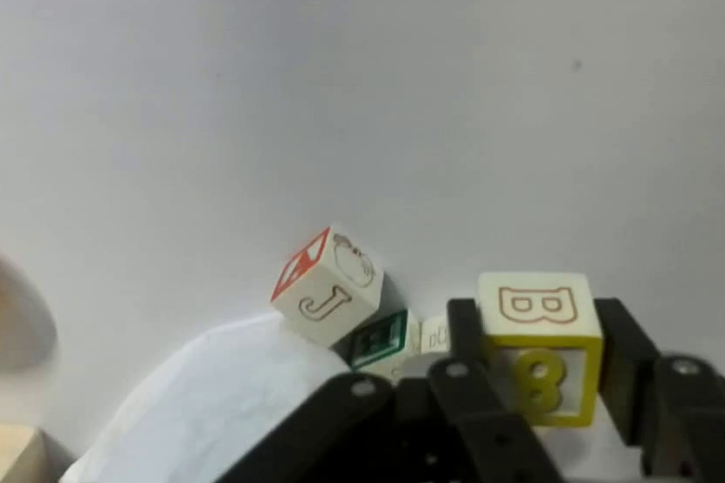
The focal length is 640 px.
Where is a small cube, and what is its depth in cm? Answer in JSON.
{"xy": [541, 346], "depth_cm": 14.9}
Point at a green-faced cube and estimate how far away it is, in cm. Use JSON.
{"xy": [382, 343], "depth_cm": 26.3}
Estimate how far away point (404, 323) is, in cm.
26.7
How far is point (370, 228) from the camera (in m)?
0.255
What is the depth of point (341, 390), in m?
0.118
